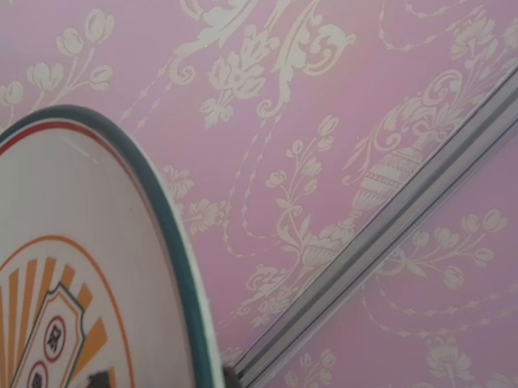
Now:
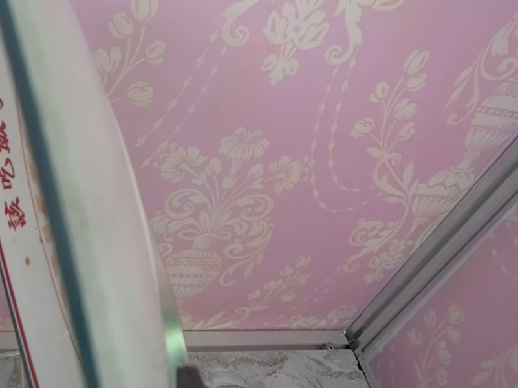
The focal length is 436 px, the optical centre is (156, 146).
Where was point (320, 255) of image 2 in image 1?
[219, 297]
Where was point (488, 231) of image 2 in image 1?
[360, 283]
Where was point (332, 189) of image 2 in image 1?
[240, 235]
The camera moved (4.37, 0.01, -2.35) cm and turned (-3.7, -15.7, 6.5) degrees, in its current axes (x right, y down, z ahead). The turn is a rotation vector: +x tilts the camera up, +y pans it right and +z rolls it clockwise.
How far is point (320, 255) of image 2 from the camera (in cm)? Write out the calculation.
Match in image 1: (219, 297)
Lens distortion: small, but non-square pixels can throw off triangulation
Depth by eye ≈ 57.2 cm
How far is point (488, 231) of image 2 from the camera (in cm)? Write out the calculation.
Match in image 1: (360, 283)
Lens distortion: small, but non-square pixels can throw off triangulation
Depth by eye ≈ 53.8 cm
